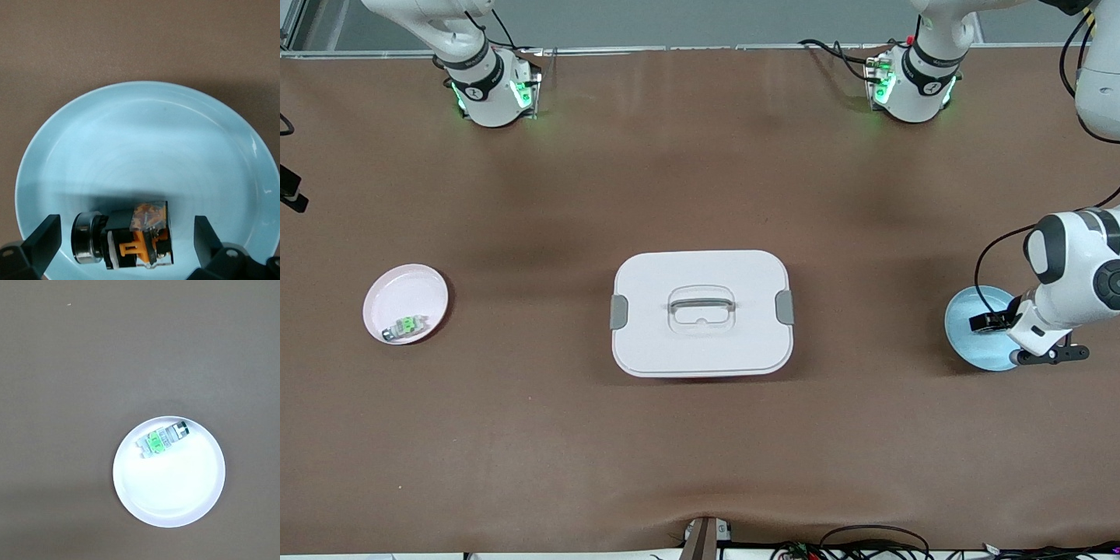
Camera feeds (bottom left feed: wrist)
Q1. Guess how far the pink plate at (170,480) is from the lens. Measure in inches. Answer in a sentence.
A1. Measured from the camera, the pink plate at (170,480) is 23.7 in away.

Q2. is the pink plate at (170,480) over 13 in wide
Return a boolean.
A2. False

